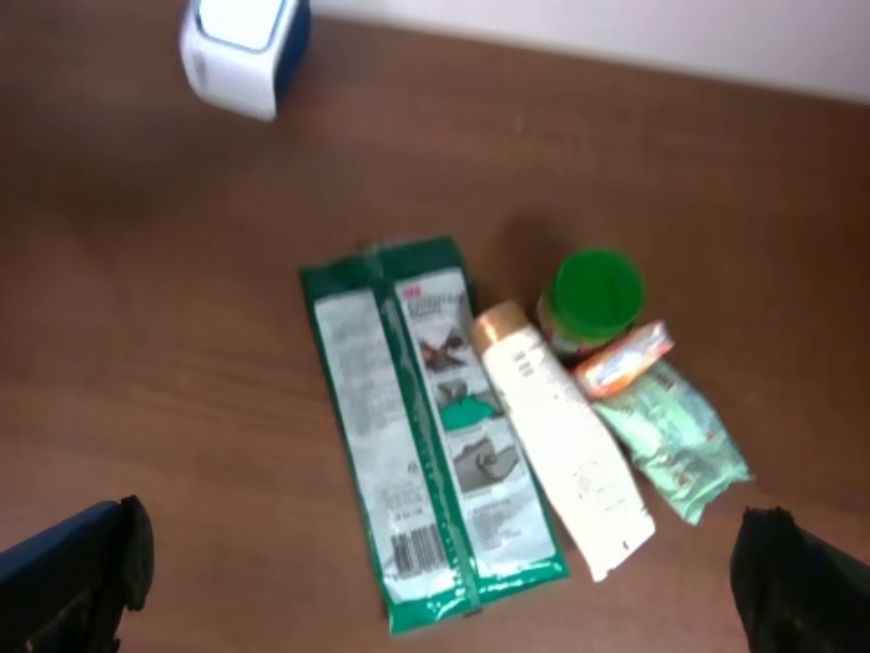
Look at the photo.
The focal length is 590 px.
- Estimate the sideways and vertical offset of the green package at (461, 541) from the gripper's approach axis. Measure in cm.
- Right: 2.5 centimetres / down: 26.1 centimetres.
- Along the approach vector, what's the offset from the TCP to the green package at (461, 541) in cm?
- Roughly 26.4 centimetres.
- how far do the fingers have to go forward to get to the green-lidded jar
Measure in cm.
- Roughly 32.6 centimetres.
